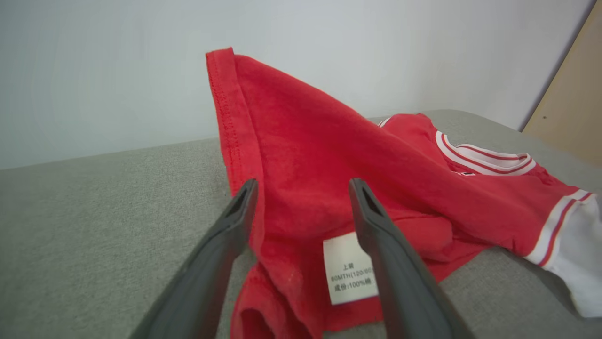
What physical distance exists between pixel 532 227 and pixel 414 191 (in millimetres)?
109

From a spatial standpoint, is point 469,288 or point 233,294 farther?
point 469,288

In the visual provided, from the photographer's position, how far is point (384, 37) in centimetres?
52.7

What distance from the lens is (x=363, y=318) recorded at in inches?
5.12

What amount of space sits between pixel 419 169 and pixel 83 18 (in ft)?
1.541

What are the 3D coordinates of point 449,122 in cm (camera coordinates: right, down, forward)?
(33.1, -8.9, 49.6)

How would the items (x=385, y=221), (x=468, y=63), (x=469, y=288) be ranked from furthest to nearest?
(x=468, y=63), (x=469, y=288), (x=385, y=221)

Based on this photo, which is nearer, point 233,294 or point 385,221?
point 385,221

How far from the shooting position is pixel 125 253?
15.7 cm

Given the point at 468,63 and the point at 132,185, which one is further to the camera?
the point at 468,63

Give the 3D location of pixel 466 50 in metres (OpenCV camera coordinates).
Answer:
(0.494, -0.331, 0.654)

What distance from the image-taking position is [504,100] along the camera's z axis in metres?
0.879

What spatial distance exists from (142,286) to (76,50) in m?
0.382

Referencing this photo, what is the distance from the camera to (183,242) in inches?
6.62

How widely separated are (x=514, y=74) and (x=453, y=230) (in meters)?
1.017

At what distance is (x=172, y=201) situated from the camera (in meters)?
0.203

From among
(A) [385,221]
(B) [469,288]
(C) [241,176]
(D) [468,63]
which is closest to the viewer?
(A) [385,221]

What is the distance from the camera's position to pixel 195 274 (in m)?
0.062

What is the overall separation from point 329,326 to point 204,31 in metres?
0.438

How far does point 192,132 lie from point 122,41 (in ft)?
0.581

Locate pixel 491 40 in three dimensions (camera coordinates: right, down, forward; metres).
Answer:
(0.594, -0.379, 0.678)

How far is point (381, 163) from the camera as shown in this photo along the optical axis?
0.166m

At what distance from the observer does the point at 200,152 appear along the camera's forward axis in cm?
28.9
